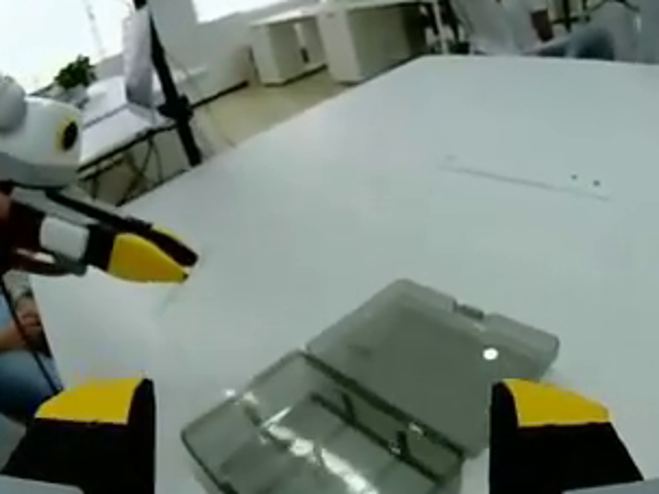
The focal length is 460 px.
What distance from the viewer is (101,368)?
1.457 feet

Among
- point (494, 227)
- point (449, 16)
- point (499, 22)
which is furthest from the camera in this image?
point (449, 16)

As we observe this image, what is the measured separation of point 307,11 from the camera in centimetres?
408.9

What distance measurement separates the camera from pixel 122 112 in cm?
110.0

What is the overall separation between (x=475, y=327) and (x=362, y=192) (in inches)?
13.00

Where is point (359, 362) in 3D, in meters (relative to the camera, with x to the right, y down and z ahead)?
(0.023, 0.090, 0.349)

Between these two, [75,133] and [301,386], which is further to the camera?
[301,386]

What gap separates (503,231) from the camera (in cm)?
48.2

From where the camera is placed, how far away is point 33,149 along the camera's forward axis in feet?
0.86

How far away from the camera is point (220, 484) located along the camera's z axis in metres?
0.26

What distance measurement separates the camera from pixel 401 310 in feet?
1.28

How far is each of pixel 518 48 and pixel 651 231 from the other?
1659 mm

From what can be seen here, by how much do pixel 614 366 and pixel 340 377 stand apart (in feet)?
0.69

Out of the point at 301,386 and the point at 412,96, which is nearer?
the point at 301,386

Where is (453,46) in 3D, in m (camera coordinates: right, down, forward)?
(1.102, -1.726, 3.656)

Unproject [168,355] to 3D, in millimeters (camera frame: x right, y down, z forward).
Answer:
(-163, 115, 445)

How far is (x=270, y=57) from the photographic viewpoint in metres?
4.58

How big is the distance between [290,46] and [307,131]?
4172mm

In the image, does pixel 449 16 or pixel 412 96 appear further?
pixel 449 16

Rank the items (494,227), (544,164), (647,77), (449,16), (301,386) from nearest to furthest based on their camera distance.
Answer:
(301,386) → (494,227) → (544,164) → (647,77) → (449,16)

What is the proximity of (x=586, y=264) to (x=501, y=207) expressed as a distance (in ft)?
0.48

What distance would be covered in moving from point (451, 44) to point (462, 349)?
392.4 cm

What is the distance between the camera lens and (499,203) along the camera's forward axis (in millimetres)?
529
